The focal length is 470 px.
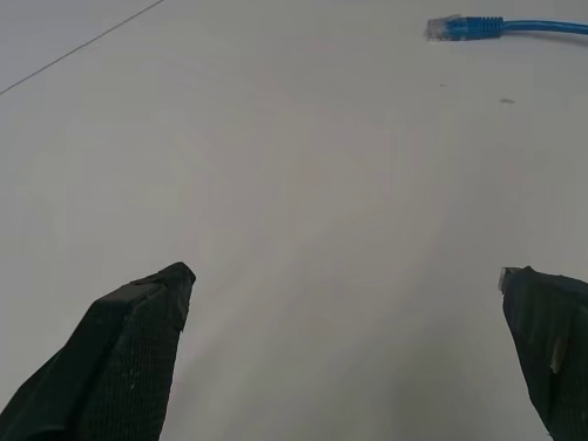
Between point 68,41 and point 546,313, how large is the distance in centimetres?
31.1

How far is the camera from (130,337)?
0.231 feet

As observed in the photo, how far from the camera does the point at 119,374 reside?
6.6cm

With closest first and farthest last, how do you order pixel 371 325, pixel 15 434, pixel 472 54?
pixel 15 434 < pixel 371 325 < pixel 472 54

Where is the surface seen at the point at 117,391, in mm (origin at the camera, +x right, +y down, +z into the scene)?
(-25, 24, 65)

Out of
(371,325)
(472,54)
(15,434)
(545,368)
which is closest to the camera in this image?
(15,434)

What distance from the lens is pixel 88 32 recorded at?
11.78 inches

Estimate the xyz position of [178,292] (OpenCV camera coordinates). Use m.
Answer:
(-0.024, 0.015, 0.096)

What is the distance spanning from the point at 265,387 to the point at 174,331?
0.169 ft

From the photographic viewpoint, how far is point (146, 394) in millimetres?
75

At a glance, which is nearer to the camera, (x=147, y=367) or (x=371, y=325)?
(x=147, y=367)

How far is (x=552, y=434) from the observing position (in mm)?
77

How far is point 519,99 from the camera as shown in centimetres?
23.0

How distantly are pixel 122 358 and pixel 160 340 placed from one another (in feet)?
0.054

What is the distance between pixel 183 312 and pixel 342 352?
63 mm

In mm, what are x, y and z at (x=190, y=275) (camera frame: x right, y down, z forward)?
(-23, 13, 106)

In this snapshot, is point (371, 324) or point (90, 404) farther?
point (371, 324)

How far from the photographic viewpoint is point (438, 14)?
0.275 meters

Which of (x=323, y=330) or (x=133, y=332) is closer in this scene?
(x=133, y=332)

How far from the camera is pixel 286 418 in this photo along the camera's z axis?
12.6cm

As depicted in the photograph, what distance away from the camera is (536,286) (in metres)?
0.082

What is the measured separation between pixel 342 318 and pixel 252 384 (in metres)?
0.038

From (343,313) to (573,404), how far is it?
0.088 m
